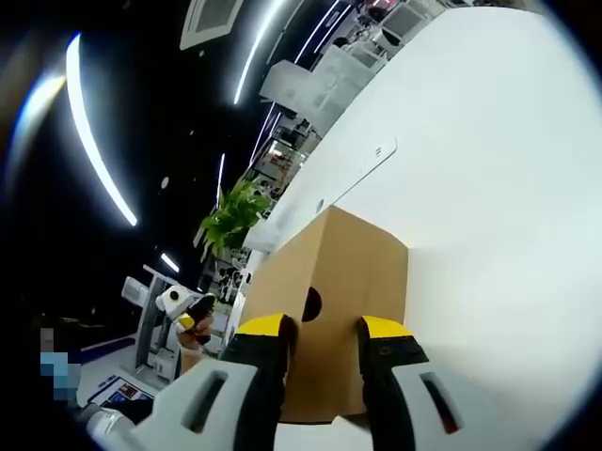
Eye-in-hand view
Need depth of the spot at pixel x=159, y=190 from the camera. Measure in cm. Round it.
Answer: Its depth is about 254 centimetres.
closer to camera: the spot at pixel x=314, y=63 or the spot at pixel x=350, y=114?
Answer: Should be the spot at pixel x=350, y=114.
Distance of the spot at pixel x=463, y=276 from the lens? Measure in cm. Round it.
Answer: Roughly 11 centimetres from the viewpoint.
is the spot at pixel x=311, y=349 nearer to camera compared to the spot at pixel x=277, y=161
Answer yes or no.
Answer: Yes.
